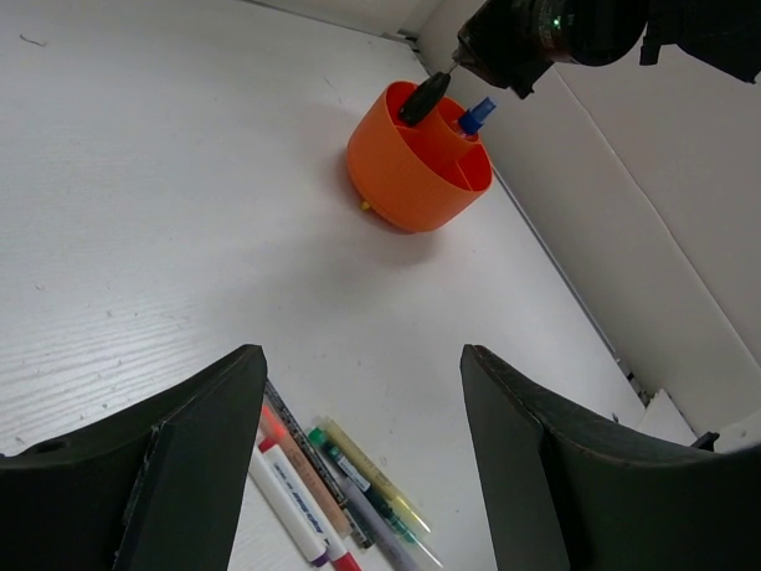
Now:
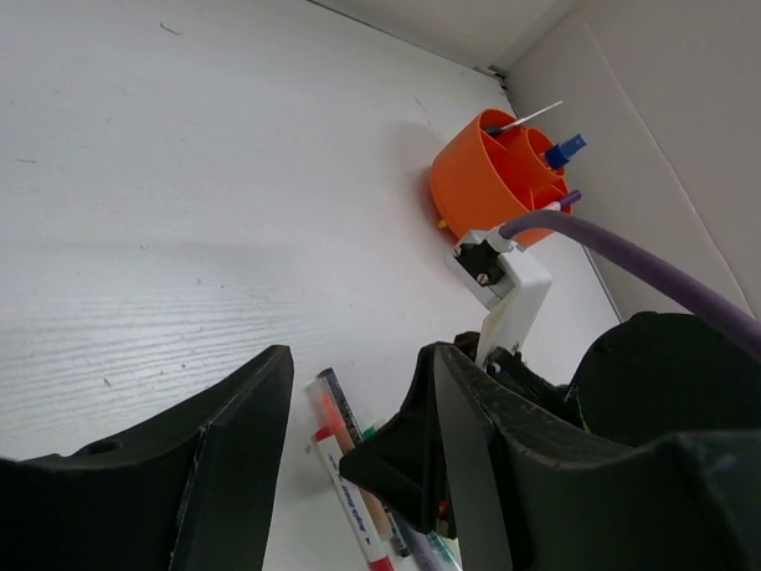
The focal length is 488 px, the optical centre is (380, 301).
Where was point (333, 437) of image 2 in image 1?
[277, 446]
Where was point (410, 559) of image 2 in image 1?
[373, 549]
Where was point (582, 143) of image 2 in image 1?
[492, 106]
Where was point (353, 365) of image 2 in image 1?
[289, 369]
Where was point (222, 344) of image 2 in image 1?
[145, 374]
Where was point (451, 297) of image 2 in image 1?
[384, 279]
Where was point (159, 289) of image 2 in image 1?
[65, 330]
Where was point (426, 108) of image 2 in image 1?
[335, 86]
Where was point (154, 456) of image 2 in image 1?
on the gripper
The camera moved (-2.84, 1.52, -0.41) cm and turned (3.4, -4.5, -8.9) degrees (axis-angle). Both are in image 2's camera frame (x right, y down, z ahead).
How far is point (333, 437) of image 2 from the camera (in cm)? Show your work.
Same point in image 1: (277, 446)
Lens distortion: small
Without the rotation = (277, 446) rotated by (-3.4, 4.5, 8.9) degrees = (291, 461)
Shift in x = 291 - 333 = -42 px
Pixels from centre = 291 - 380 = -89 px
Depth = (focal length × move right - pixels from centre × move ahead) / shift = (488 × (-2.84) - (-89) × (-0.41)) / (-42) = (-1385.92 - 36.49) / (-42) = -1422.41 / (-42) = 33.9 cm
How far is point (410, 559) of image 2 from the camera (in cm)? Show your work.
Same point in image 1: (373, 549)
Lens distortion: small
Without the rotation = (373, 549) rotated by (-3.4, 4.5, 8.9) degrees = (370, 585)
Shift in x = 370 - 410 = -40 px
Pixels from centre = 370 - 380 = -10 px
Depth = (focal length × move right - pixels from centre × move ahead) / shift = (488 × (-2.84) - (-10) × (-0.41)) / (-40) = (-1385.92 - 4.1) / (-40) = -1390.02 / (-40) = 34.8 cm
